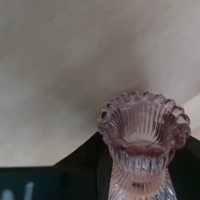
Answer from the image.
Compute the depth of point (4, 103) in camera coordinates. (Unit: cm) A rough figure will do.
Approx. 7 centimetres.

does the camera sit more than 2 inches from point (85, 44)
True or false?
True.

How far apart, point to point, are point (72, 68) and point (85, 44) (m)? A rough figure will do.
Approx. 0.01 metres.

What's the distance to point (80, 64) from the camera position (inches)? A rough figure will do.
Approx. 3 inches.

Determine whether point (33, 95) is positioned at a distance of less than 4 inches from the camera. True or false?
True.

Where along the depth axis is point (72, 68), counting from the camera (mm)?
Approx. 66 millimetres.

